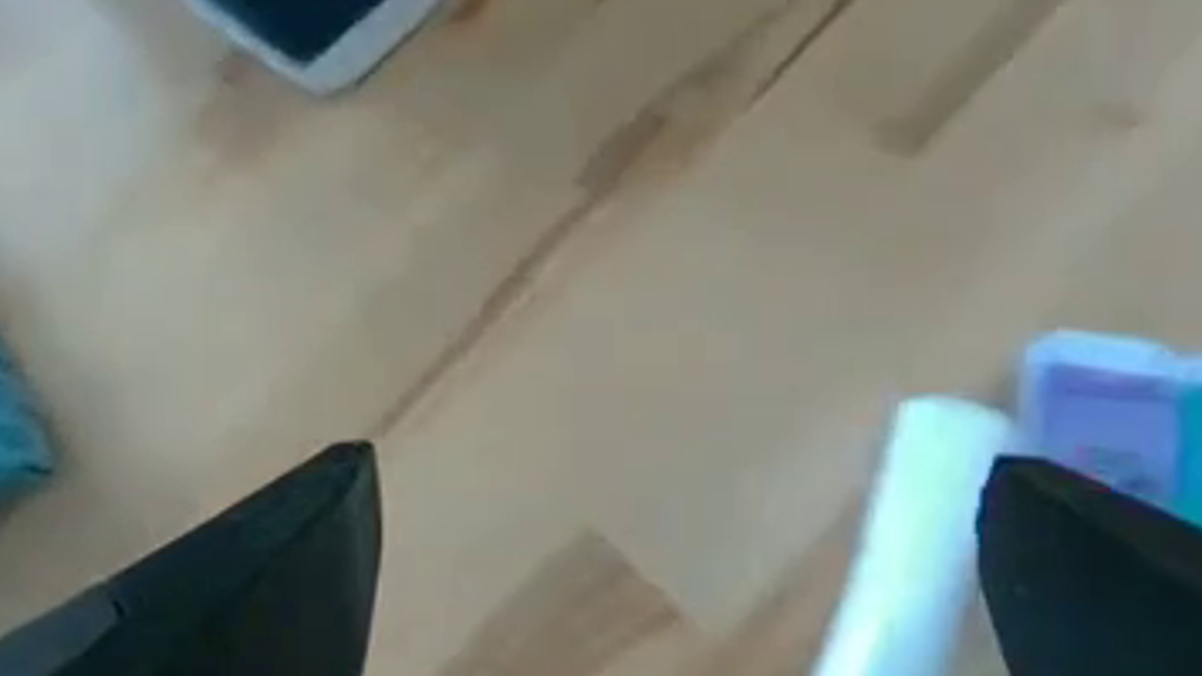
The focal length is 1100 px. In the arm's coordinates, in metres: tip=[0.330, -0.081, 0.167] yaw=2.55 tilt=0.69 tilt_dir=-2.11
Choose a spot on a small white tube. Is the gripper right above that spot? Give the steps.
Small white tube: at (903, 569)
Where the gripper would land: (656, 610)
Offset right in the picture ~ 0.058 m
Offset up in the picture ~ 0.007 m
Picture right, in the arm's axes = (cos(yaw), sin(yaw)) = (cos(2.55), sin(2.55)) = (-0.830, 0.558)
Picture up, in the arm's axes = (-sin(yaw), cos(yaw)) = (-0.558, -0.830)
Move = offset right * picture right + offset up * picture up = 0.058 * (-0.830, 0.558) + 0.007 * (-0.558, -0.830) = (-0.052, 0.027) m
Target = tip + move = (0.330, -0.081) + (-0.052, 0.027) = (0.278, -0.054) m
Length of the move = sqrt((-0.052)**2 + 0.027**2) = 0.059 m
Lined up (within 0.02 m)? 0.059 >= 0.02, so no
